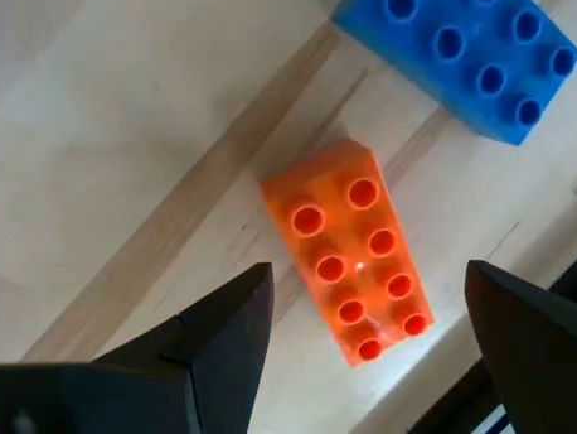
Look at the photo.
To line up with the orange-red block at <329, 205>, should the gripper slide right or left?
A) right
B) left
B
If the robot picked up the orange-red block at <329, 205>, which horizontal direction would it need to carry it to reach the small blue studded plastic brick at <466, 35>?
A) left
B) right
B
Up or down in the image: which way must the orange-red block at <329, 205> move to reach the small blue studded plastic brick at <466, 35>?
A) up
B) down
A
